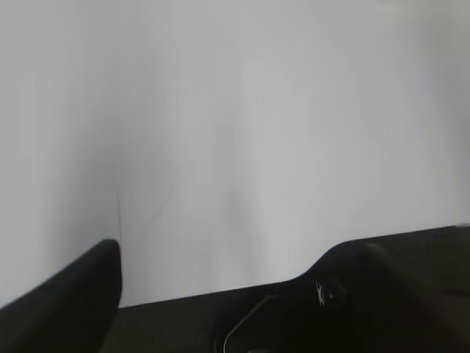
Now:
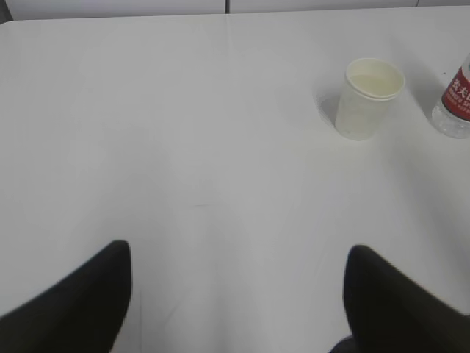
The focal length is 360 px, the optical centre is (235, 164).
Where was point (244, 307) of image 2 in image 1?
[241, 221]
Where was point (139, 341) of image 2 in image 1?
[130, 254]
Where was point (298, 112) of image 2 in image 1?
out of view
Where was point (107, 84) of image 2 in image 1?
out of view
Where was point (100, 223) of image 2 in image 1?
[75, 121]
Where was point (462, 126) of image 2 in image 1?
out of view
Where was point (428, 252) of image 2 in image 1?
[449, 163]
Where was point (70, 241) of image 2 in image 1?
[42, 143]
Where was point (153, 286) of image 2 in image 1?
[141, 196]
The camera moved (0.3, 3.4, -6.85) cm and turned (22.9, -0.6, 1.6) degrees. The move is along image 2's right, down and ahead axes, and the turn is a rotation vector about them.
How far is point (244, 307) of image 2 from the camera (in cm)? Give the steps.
Match in image 1: (241, 221)
Lens distortion: small
With the camera's turn undone = (241, 221) rotated by (-22.9, 0.6, -1.6) degrees = (250, 388)
Shift in y = 388 - 307 = 81 px
Pixels from centre = 388 - 164 = 224 px
Depth = (focal length * move down - pixels from centre * move ahead) / shift = (360 * 3.4 - 224 * (-6.85)) / 81 = (1224 - (-1534.4)) / 81 = 2758.4 / 81 = 34.1 cm
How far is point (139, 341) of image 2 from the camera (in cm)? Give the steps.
Match in image 1: (130, 254)
Lens distortion: small
With the camera's turn undone = (130, 254) rotated by (-22.9, 0.6, -1.6) degrees = (117, 438)
Shift in y = 438 - 341 = 97 px
Pixels from centre = 438 - 164 = 274 px
Depth = (focal length * move down - pixels from centre * move ahead) / shift = (360 * 3.4 - 274 * (-6.85)) / 97 = (1224 - (-1876.9)) / 97 = 3100.9 / 97 = 32.0 cm
